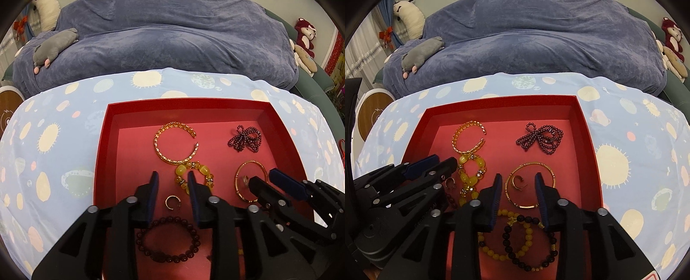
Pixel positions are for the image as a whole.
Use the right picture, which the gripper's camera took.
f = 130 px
How distant is the surface at column 587, row 116 from the surface at column 579, row 76?
13.0 cm

I'd like to know how much farther the surface at column 587, row 116 is than the surface at column 584, row 155 from where the camera is.
5.9 cm

I'd like to know which is nearer the camera: the surface at column 603, row 159 or the surface at column 579, row 76.
the surface at column 603, row 159

